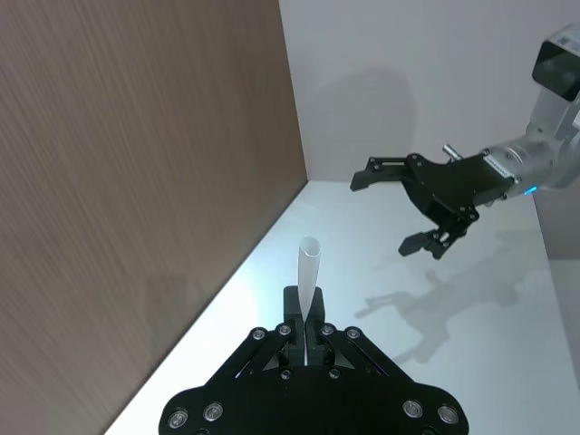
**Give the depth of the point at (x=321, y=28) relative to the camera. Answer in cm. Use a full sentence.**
The distance between the lens and the point at (x=321, y=28) is 70.0 cm.

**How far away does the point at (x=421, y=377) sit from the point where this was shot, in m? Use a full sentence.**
Looking through the camera, the point at (x=421, y=377) is about 0.425 m away.

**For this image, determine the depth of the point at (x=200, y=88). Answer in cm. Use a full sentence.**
The z-distance from the camera to the point at (x=200, y=88) is 54.1 cm.

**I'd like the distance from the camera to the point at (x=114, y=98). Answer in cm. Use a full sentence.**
Looking through the camera, the point at (x=114, y=98) is about 41.0 cm away.

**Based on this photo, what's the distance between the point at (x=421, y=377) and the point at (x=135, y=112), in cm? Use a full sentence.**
Between the point at (x=421, y=377) and the point at (x=135, y=112), the distance is 47.5 cm.

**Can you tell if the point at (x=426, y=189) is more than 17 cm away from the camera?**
yes

